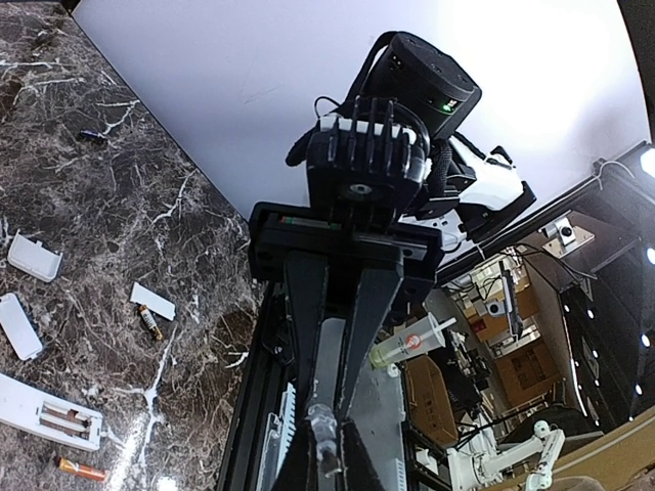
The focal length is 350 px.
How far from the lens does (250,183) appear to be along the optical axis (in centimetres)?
69.9

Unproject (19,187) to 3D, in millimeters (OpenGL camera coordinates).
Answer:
(-323, 64, -280)

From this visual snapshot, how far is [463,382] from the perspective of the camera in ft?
10.090

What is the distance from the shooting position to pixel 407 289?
19.4cm

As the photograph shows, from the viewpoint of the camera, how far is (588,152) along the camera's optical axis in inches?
24.31

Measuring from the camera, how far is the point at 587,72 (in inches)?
20.73

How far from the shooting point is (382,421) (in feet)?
2.314

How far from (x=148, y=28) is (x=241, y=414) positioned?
2.302ft

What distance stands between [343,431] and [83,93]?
1.896 feet

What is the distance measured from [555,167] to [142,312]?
819 mm

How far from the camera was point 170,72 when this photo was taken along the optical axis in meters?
0.591

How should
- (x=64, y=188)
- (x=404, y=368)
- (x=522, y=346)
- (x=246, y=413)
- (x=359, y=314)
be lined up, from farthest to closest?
(x=522, y=346), (x=404, y=368), (x=246, y=413), (x=64, y=188), (x=359, y=314)

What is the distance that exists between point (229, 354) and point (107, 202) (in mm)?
260

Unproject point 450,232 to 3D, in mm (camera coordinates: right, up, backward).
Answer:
(190, 20, -482)

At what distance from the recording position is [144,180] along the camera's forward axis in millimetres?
474

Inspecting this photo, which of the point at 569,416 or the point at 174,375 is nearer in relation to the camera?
the point at 174,375

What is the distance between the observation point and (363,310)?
154mm

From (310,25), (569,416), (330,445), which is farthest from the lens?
(569,416)

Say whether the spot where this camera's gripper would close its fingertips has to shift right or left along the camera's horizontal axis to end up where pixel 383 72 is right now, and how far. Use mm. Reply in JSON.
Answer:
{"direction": "right", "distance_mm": 35}

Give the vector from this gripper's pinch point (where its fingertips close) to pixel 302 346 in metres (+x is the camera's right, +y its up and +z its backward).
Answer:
(-0.009, 0.011, -0.055)

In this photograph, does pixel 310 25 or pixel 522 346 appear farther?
pixel 522 346

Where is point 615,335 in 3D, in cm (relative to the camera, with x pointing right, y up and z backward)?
(388.6, -115.3, -335.1)

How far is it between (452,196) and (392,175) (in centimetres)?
18.7

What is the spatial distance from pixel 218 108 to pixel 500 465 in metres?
1.253

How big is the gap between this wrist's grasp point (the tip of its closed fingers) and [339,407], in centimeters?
4.7

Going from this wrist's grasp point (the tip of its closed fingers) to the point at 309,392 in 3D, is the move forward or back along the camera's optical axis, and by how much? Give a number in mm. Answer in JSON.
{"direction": "forward", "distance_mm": 45}
